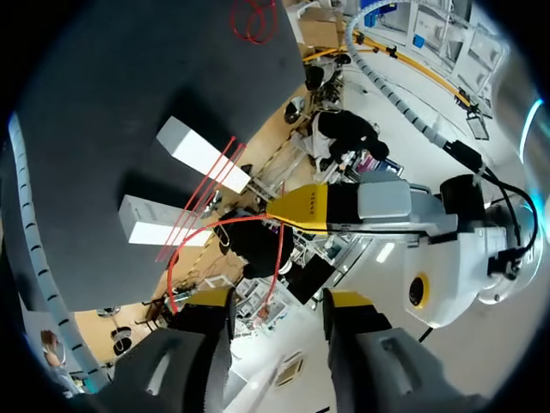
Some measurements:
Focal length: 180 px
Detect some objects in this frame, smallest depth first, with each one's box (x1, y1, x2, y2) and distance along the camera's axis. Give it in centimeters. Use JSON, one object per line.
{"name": "white rectangular block", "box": [156, 117, 251, 194], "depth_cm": 27.9}
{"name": "white rectangular block", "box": [119, 195, 211, 246], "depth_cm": 30.7}

